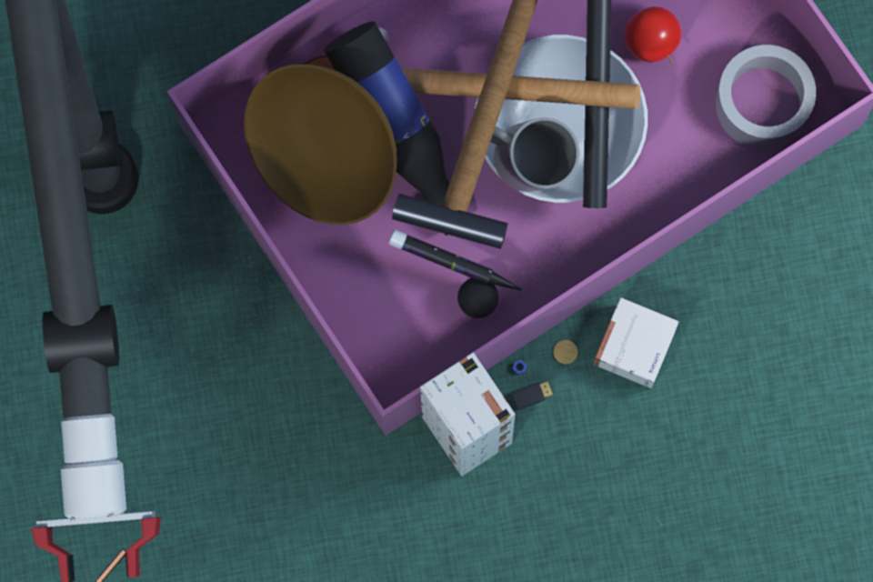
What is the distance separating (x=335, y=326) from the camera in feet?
10.179

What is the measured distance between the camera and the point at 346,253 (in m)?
3.119

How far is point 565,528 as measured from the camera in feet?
10.042

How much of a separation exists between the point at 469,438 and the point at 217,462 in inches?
12.54

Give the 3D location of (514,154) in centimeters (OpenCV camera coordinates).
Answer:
(8.0, -14.0, 306.5)

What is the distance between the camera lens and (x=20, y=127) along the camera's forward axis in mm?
3152

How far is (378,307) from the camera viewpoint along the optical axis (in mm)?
3106

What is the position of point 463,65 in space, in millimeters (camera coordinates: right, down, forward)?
(28, -238, 3159)

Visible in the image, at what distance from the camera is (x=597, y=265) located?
3114 millimetres

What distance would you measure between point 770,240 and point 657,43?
23.7cm

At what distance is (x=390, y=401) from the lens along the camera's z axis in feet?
10.125

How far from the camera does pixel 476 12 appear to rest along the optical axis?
317.1cm

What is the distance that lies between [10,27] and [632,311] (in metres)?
0.767

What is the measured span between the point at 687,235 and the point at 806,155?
14.8 cm
